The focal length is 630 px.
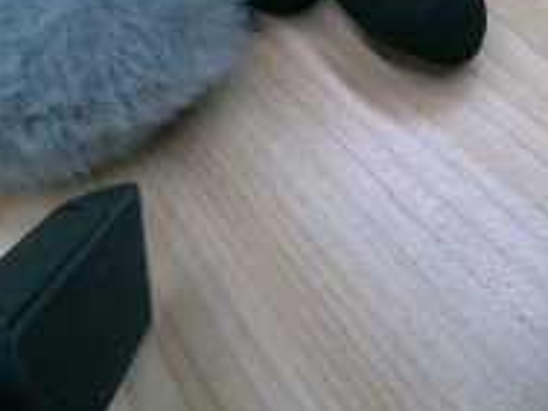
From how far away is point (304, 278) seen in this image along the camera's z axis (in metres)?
0.11

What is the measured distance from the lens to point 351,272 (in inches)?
4.22

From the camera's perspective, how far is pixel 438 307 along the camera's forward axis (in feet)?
0.34

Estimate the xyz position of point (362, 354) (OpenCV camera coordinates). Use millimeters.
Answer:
(14, 24, 101)

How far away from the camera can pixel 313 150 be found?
0.12 meters

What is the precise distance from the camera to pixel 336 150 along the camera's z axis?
0.12 metres

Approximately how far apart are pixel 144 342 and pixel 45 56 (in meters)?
0.05

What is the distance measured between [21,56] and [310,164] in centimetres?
5.1

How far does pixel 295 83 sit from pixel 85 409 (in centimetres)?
7.4

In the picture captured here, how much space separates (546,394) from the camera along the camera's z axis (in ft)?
0.32

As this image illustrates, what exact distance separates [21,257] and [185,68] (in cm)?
4.9

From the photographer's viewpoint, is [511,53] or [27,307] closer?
[27,307]

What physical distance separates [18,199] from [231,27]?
0.162ft

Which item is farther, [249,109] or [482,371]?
[249,109]

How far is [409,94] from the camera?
122 millimetres

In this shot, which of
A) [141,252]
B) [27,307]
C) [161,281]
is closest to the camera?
[27,307]

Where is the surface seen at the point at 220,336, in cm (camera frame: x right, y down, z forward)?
(-0.8, 2.1, 10.4)

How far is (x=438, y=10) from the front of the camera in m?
0.11

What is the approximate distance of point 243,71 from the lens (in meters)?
0.13

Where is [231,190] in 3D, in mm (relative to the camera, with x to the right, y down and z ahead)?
(-7, -3, 116)

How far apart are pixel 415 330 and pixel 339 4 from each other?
6.5cm

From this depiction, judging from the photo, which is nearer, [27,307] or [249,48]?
[27,307]

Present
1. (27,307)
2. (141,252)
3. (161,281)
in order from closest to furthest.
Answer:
(27,307) → (141,252) → (161,281)
